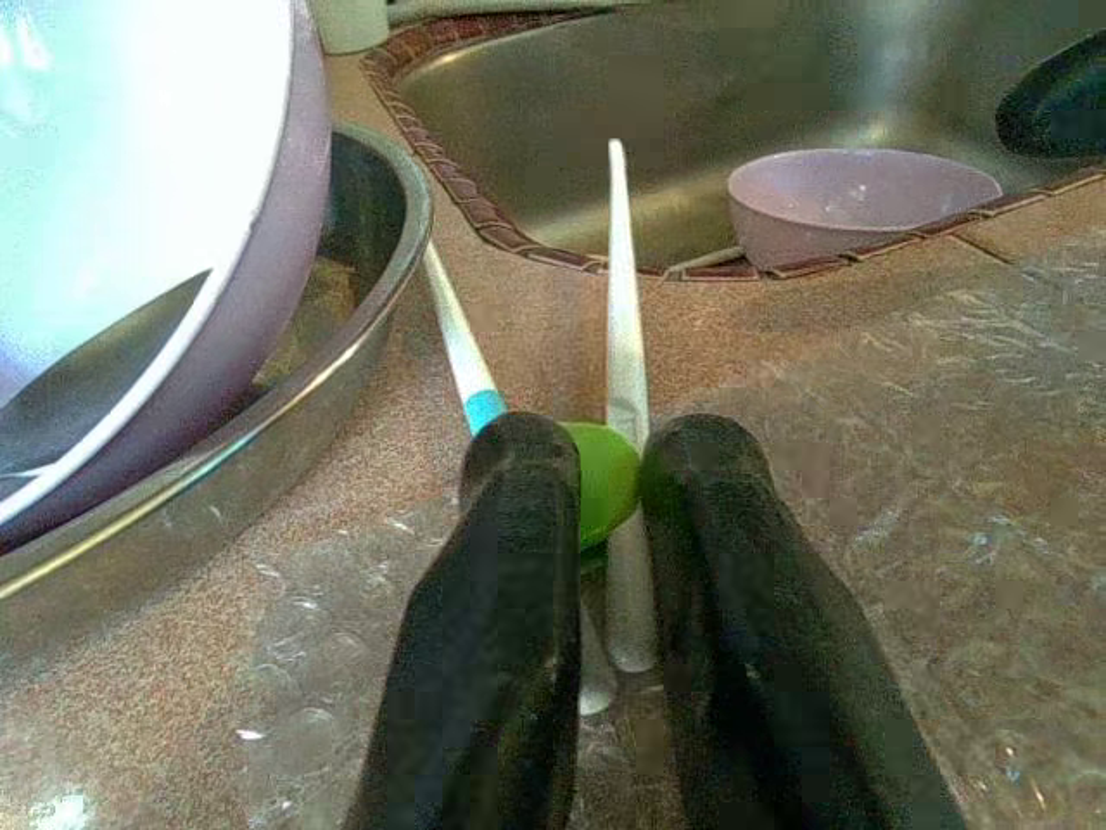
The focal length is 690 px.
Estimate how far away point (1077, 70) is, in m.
0.124
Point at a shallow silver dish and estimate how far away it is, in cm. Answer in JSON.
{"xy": [101, 562], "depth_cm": 9.2}
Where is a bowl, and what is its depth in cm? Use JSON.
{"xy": [800, 203], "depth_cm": 41.9}
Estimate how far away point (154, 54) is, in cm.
14.1
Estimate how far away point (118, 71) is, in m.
0.147
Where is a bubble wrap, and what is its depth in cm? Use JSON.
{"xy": [935, 445], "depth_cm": 11.7}
